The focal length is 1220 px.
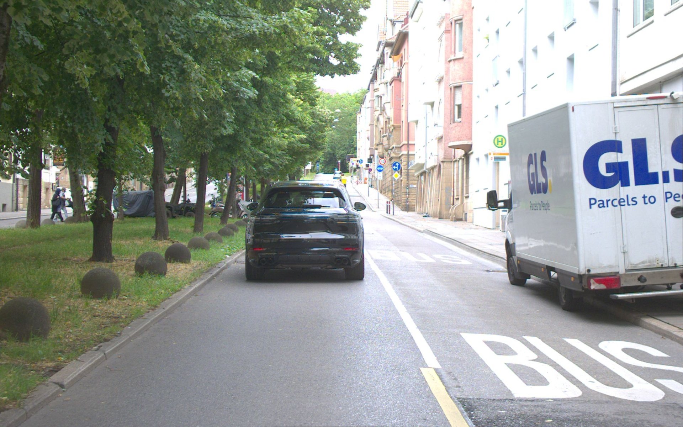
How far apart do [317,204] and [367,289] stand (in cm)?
155

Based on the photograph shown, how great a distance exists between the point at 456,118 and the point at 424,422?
58.3 metres

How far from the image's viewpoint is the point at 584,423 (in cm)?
845

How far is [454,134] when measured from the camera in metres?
66.3

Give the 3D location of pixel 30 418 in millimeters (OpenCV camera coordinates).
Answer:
(-1985, 1339, 7841)

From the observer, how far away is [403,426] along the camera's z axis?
8263 mm

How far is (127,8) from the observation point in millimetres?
14430

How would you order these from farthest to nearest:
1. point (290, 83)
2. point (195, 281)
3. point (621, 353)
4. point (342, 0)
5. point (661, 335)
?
point (290, 83)
point (342, 0)
point (195, 281)
point (661, 335)
point (621, 353)

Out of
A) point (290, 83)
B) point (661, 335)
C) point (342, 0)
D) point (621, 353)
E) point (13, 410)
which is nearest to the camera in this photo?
point (13, 410)

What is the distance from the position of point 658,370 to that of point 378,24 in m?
24.7

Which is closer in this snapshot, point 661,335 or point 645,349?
point 645,349

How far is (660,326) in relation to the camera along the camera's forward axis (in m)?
14.6

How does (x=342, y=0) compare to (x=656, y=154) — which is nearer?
(x=656, y=154)

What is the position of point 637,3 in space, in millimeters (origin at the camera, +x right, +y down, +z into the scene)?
(6188, -4240, 25278)

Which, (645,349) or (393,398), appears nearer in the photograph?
(393,398)

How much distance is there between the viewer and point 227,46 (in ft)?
64.8

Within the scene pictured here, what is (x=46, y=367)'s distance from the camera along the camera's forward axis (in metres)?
9.73

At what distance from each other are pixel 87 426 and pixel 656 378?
5370mm

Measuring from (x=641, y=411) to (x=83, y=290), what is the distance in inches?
332

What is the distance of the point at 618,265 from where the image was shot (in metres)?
14.9

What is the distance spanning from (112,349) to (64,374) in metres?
1.57

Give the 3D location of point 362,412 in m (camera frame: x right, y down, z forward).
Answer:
(0.17, 1.44, 8.72)

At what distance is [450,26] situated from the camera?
69.4 metres
